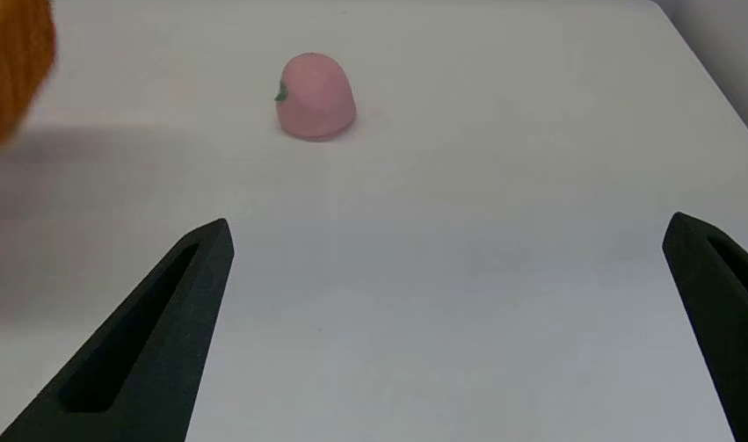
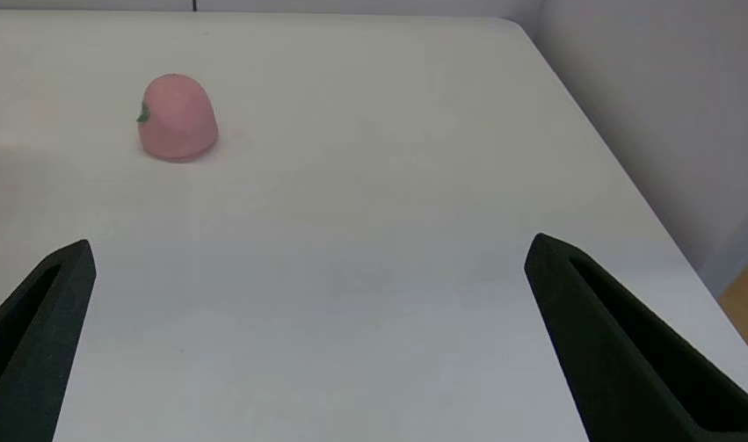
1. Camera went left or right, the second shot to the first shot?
left
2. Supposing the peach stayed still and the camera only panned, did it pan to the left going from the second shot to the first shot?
yes
